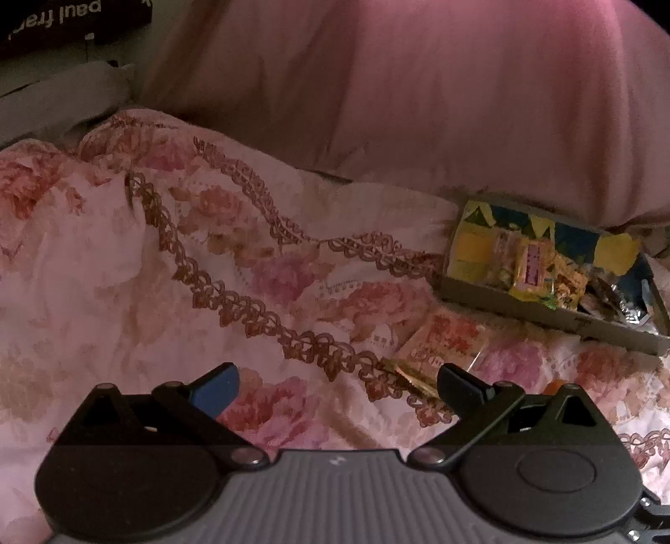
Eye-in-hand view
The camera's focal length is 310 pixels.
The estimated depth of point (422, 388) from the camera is 25.7 cm.
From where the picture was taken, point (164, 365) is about 29.1 cm away.
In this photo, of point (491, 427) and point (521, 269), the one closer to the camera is point (491, 427).
